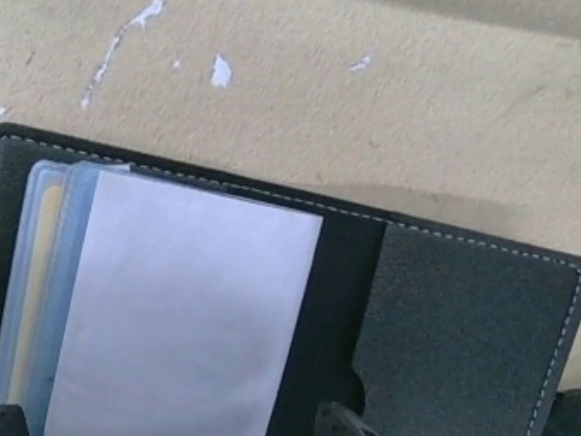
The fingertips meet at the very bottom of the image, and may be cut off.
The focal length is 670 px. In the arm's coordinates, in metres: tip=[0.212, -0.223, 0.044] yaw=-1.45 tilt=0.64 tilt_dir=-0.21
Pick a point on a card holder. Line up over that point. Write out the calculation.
Card holder: pixel (435, 326)
Going straight down, the gripper lands at: (158, 399)
Error right in the picture ≈ 0.072 m
Error up in the picture ≈ 0.013 m
Picture right, in the arm's axes = (cos(yaw), sin(yaw)) = (cos(-1.45), sin(-1.45)) = (0.121, -0.993)
Picture up, in the arm's axes = (-sin(yaw), cos(yaw)) = (0.993, 0.121)
Move = error right · picture right + error up · picture up = 0.072 · (0.121, -0.993) + 0.013 · (0.993, 0.121) = (0.022, -0.070) m
Target = tip + move = (0.212, -0.223) + (0.022, -0.070) = (0.234, -0.293) m
Length of the move = √(0.022² + (-0.070)²) = 0.073 m
Lined up before moving (within 0.02 m)? 0.073 ≥ 0.02, so no
